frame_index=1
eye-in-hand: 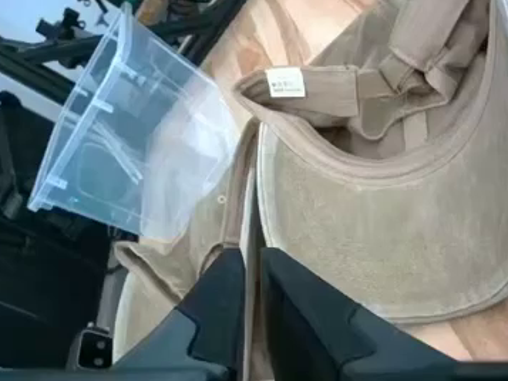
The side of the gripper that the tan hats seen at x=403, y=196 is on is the right.
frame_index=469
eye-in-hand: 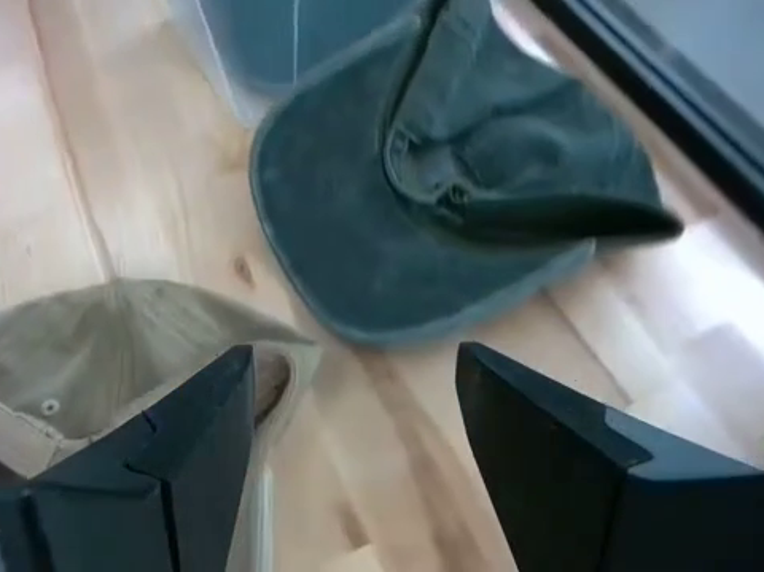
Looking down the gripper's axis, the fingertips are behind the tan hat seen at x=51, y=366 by 13cm.
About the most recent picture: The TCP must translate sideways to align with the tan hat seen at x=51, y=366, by 14cm to the left.
